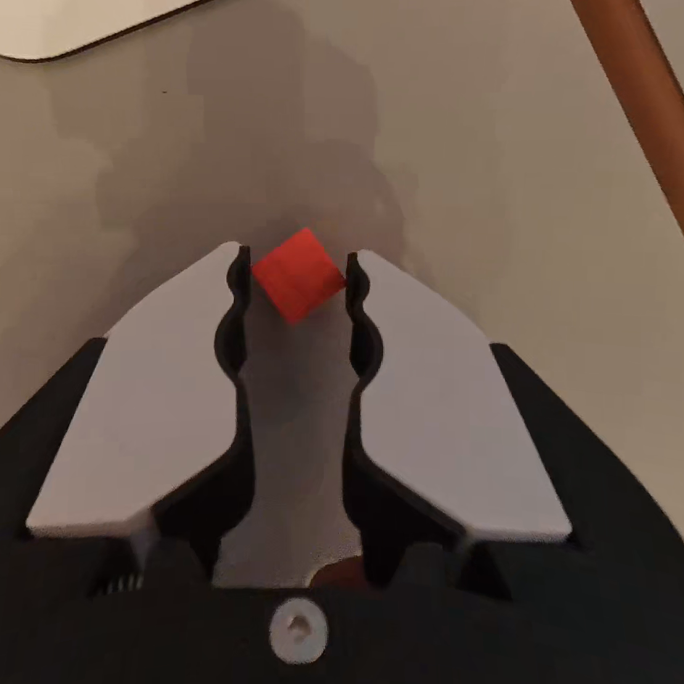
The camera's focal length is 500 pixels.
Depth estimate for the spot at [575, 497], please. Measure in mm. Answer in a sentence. The spot at [575, 497] lies at roughly 74 mm from the camera.
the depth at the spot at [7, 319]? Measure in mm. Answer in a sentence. The distance from the camera to the spot at [7, 319] is 147 mm.
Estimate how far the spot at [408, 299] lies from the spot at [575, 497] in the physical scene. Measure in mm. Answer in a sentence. A string stretched from the spot at [575, 497] to the spot at [408, 299] would measure 48 mm.
